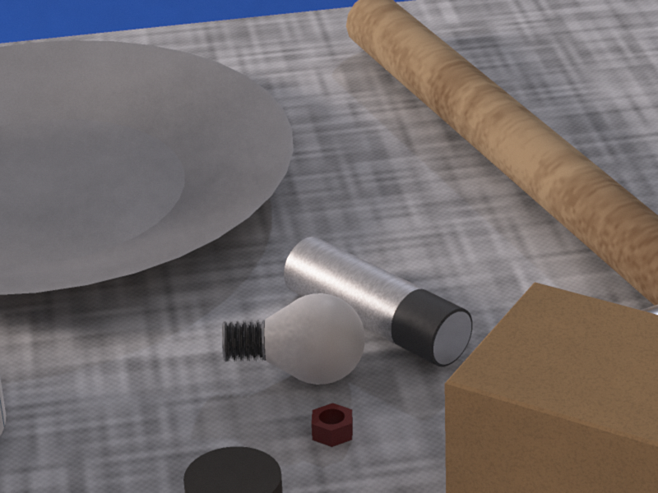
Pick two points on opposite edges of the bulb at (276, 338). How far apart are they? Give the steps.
Physical span ≈ 4.7 cm
Endpoints: (222, 338), (364, 338)
Span in the image = 364 - 222 = 142 px
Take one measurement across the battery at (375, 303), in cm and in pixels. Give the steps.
Physical span ≈ 2.0 cm
Endpoints: (364, 327), (391, 273)
Span in the image = sqrt((391 - 364)^2 + (327 - 273)^2) = 60 px
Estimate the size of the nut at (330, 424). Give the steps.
Physical span ≈ 1.3 cm
Endpoints: (311, 424), (352, 424)
Span in the image = 352 - 311 = 41 px
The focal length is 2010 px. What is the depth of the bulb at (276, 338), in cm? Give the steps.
Distance = focal length * physical span / span in the image = 2010 * 4.7 / 142 = 66.5 cm
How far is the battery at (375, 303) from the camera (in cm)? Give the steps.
Distance = focal length * physical span / span in the image = 2010 * 2.0 / 60 = 67.0 cm
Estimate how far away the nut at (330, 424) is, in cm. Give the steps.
Distance = focal length * physical span / span in the image = 2010 * 1.3 / 41 = 63.7 cm
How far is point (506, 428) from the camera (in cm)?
54.3
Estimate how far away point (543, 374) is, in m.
0.547
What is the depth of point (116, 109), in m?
0.823
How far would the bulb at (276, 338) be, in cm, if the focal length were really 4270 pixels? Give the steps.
Distance = focal length * physical span / span in the image = 4270 * 4.7 / 142 = 141.3 cm
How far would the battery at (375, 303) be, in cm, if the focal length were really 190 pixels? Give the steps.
Distance = focal length * physical span / span in the image = 190 * 2.0 / 60 = 6.3 cm
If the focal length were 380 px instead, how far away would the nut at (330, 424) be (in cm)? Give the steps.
Distance = focal length * physical span / span in the image = 380 * 1.3 / 41 = 12.0 cm
